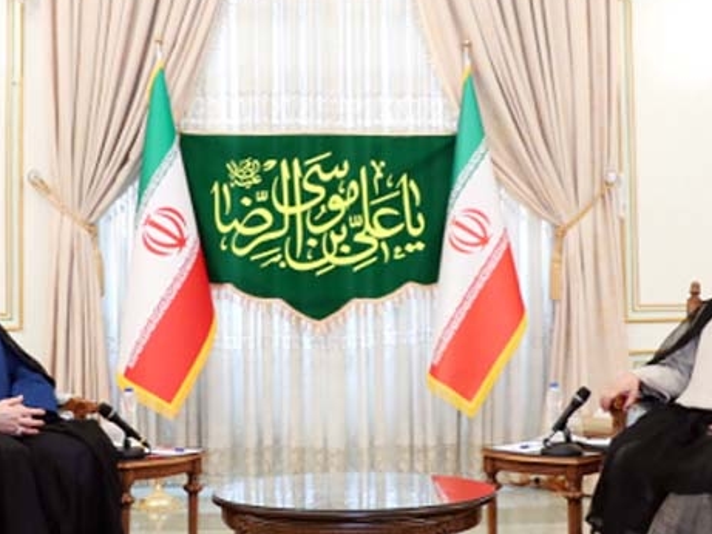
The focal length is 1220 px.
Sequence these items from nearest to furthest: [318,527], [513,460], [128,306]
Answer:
[318,527] < [513,460] < [128,306]

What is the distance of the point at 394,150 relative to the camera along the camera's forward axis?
5.87 metres

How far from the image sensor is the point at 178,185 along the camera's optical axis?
219 inches

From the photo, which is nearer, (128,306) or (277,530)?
(277,530)

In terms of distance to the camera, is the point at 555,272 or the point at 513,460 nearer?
the point at 513,460

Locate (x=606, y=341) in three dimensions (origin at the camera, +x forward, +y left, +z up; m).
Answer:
(5.86, -1.20, -0.36)

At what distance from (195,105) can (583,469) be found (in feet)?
9.28

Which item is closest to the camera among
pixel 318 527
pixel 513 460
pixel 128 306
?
pixel 318 527

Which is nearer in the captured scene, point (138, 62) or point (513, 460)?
point (513, 460)

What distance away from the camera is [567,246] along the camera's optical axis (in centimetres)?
589

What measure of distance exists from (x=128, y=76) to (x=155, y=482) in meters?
1.93

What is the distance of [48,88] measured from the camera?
577cm

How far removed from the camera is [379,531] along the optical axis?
2936 mm

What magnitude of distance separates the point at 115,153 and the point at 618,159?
95.1 inches

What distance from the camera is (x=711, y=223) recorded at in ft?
19.8

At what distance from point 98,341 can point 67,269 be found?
37 cm

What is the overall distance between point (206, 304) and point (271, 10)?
1.50m

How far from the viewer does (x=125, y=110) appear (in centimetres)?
577

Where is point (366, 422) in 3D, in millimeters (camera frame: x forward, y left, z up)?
(5823, -52, -746)

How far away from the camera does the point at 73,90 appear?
5.74 meters

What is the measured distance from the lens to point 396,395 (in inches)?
230

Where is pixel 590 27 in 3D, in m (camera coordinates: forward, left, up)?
(5.98, -1.13, 1.16)

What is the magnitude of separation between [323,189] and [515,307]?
3.51ft
